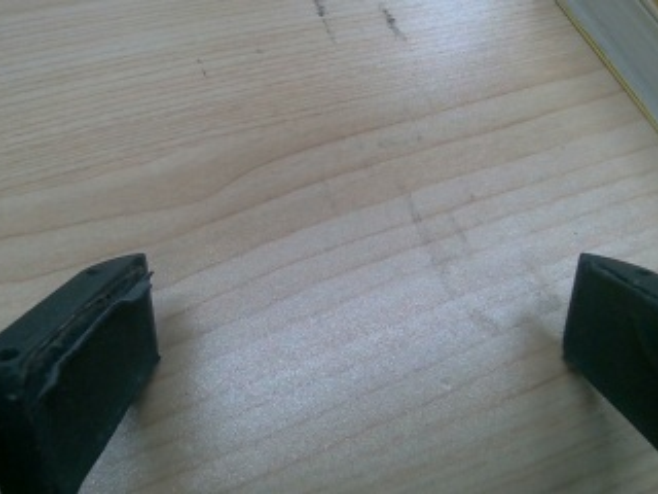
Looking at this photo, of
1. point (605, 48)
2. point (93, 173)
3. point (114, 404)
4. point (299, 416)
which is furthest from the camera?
point (605, 48)

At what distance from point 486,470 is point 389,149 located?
0.269ft

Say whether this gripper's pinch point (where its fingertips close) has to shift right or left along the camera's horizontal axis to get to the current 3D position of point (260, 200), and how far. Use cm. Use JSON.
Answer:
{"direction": "left", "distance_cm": 2.4}

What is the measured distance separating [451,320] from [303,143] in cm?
6.2

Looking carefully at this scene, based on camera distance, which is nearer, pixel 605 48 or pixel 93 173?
pixel 93 173

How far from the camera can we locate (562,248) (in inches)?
4.47

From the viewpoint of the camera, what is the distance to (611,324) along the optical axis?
7.8cm

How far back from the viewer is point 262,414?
3.75 inches

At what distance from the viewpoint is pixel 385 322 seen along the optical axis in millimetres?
104

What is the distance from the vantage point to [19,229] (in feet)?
0.372

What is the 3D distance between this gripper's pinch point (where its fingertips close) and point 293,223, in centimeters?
2.0

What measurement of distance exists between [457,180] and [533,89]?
0.043 meters

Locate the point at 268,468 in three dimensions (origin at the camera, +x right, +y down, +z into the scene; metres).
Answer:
(-0.012, 0.045, 0.091)

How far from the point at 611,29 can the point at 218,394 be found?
6.44 inches

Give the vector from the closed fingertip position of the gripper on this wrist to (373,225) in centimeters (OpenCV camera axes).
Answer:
(0.6, -1.3, 0.1)

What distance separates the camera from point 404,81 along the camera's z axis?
0.137 meters

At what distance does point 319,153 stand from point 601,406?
0.090 m

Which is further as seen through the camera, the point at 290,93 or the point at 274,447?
the point at 290,93

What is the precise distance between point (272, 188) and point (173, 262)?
0.105 feet

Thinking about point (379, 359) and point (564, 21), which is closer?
point (379, 359)

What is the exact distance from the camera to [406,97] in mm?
134

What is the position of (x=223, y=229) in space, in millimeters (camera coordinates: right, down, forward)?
(-27, -5, 114)

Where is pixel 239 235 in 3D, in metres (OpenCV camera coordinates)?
(-0.023, -0.003, 0.113)

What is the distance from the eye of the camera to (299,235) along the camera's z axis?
114 millimetres

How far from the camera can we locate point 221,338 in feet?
0.335

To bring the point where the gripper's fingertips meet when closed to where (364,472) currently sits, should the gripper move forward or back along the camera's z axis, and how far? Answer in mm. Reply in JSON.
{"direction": "back", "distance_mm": 23}

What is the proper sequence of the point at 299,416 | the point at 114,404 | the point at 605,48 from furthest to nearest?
the point at 605,48 → the point at 299,416 → the point at 114,404
